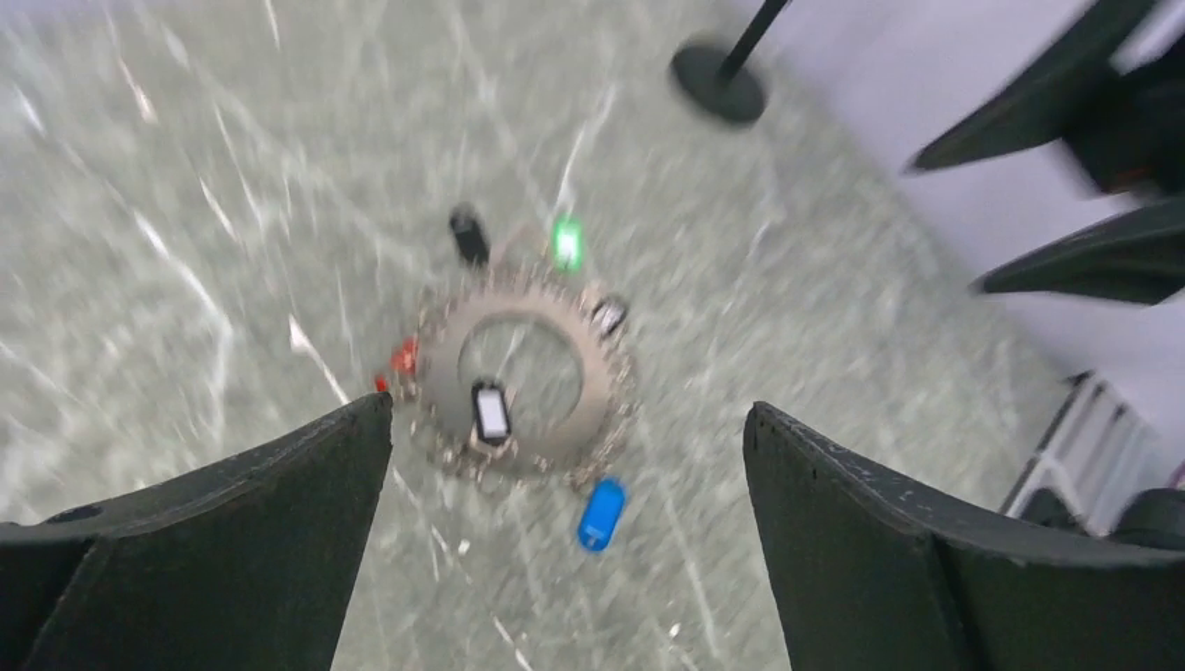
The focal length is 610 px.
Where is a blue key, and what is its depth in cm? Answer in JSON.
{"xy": [600, 513], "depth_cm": 38.7}
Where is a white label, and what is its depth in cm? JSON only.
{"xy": [489, 411], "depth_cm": 39.0}
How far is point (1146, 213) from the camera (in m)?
0.232
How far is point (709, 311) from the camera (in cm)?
49.7
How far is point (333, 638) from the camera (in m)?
0.118
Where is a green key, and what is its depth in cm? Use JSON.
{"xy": [566, 242], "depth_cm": 47.2}
